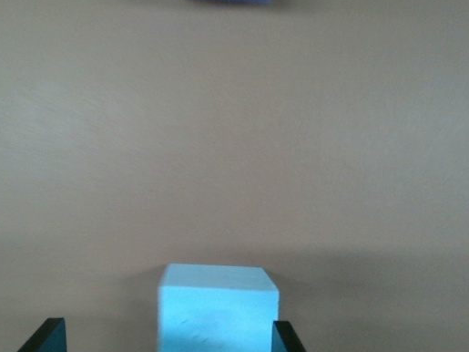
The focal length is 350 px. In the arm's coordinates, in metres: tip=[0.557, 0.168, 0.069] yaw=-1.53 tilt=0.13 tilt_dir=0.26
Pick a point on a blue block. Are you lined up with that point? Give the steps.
Blue block: at (217, 331)
Where the gripper would land: (173, 323)
Offset right in the picture ≈ 0.021 m
Offset up in the picture ≈ -0.004 m
Picture right, in the arm's axes = (cos(yaw), sin(yaw)) = (cos(-1.53), sin(-1.53)) = (0.041, -0.999)
Picture up, in the arm's axes = (-sin(yaw), cos(yaw)) = (0.999, 0.041)
Move = offset right × picture right + offset up × picture up = 0.021 × (0.041, -0.999) + (-0.004) × (0.999, 0.041) = (-0.003, -0.021) m
Goal = tip + move = (0.557, 0.168) + (-0.003, -0.021) = (0.554, 0.147) m
Length of the move = √((-0.003)² + (-0.021)²) = 0.021 m
Lined up (within 0.02 m)? 0.021 ≥ 0.02, so no
